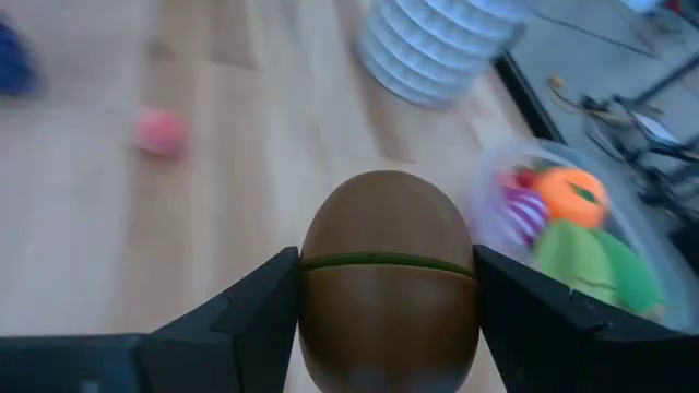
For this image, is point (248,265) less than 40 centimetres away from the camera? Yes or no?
yes

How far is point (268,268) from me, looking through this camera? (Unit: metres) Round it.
Depth: 0.09 metres.

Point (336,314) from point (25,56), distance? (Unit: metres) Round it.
About 0.24 metres.

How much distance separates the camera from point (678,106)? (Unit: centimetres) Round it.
Around 314 centimetres.

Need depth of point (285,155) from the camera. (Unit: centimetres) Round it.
About 26 centimetres.

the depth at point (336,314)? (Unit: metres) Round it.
Looks like 0.08 metres.

